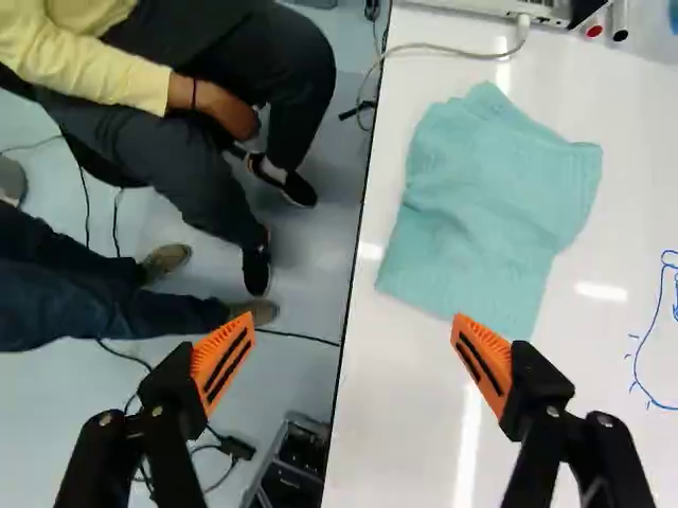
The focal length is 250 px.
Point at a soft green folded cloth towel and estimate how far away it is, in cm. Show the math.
Pixel: (493, 201)
Edge pixels: (405, 173), (567, 246)
Size in pixels = √((567 − 405)² + (246 − 173)²) = 178 px
Actual size ≈ 17.4 cm
Distance = focal length × actual size ÷ size in pixels = 250 × 17.4 ÷ 178 = 24.4 cm
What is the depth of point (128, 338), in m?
0.612
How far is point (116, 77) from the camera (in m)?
0.427
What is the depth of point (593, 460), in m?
0.091
